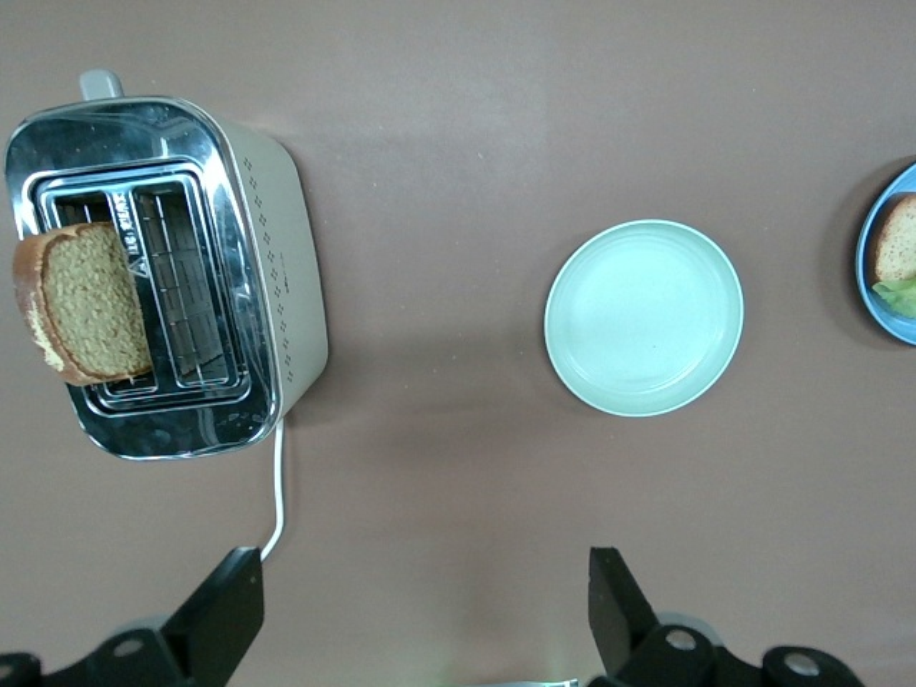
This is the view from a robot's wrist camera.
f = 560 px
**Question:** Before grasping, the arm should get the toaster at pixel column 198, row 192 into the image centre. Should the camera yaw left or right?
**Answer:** Left

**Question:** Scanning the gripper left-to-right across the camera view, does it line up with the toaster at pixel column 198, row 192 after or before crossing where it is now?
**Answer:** Before

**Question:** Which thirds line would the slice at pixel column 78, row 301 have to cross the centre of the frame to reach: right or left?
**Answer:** Right

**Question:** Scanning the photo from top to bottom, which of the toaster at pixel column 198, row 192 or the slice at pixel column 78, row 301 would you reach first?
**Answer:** The toaster

